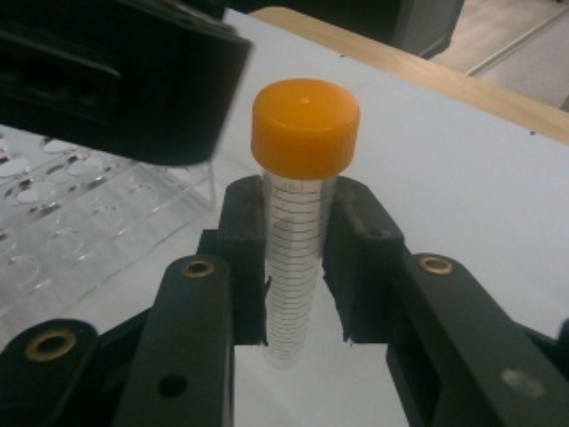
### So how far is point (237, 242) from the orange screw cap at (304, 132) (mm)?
~26 millimetres

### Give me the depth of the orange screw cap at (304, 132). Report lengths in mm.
~65 millimetres

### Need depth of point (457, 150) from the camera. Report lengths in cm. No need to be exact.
~31 centimetres

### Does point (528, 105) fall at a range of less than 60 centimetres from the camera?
yes

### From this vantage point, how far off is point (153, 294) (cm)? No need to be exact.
~21 centimetres

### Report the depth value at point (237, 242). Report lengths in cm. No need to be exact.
~8 centimetres

